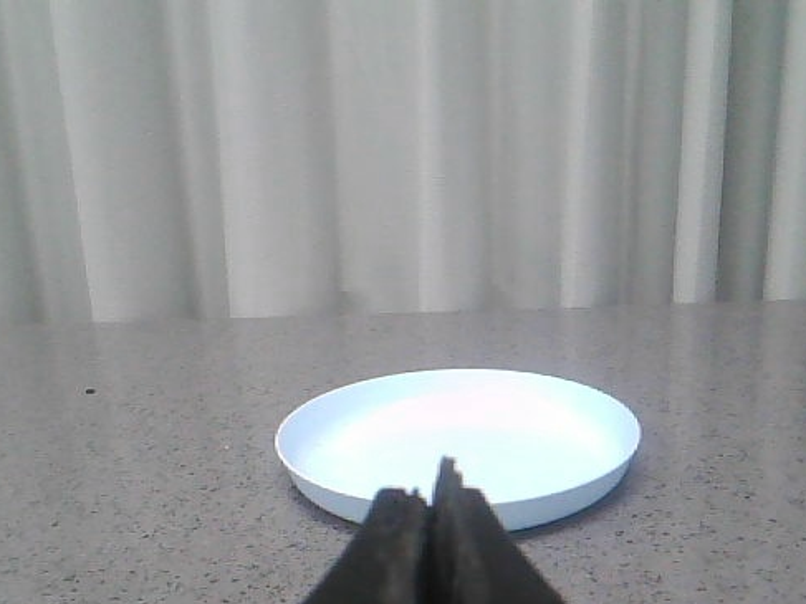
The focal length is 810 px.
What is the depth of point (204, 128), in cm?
73.2
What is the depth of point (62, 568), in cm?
33.9
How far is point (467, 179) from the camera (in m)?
0.735
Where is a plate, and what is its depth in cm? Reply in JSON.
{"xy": [543, 442], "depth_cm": 44.7}
